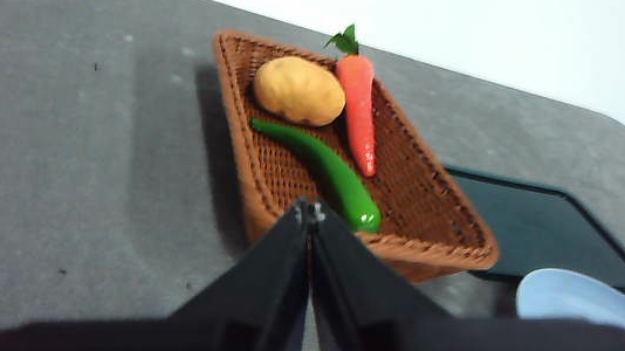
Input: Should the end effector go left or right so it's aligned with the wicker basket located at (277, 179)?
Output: Aligning the TCP with the wicker basket located at (277, 179) requires a shift to the left.
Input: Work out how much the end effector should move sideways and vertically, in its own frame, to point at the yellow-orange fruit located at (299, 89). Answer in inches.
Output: To center the yellow-orange fruit located at (299, 89) on the tool axis, the gripper moves 0.4 inches to the left and 3.3 inches down.
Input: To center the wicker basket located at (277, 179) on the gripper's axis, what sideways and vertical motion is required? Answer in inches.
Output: The alignment correction needed for the wicker basket located at (277, 179) in the gripper frame is 1.0 inches to the left and 5.3 inches down.
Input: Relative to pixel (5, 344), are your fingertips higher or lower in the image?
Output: The fingertips are higher in the image.
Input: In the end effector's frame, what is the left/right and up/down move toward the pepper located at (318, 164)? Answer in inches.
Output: In the gripper's own frame, pointing the fingers straight at the pepper located at (318, 164) calls for a shift of 0.3 inches to the right and 5.0 inches down.
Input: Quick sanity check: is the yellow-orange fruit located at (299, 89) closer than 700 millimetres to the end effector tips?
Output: Yep
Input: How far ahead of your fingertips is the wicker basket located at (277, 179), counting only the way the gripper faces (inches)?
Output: Moving straight along its axis, the tool tip reaches the level of the wicker basket located at (277, 179) after 10.8 inches.
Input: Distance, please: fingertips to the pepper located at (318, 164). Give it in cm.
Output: Measured from the fingertips, the pepper located at (318, 164) is 31.3 centimetres away.
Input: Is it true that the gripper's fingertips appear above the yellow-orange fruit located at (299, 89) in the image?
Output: Nope.
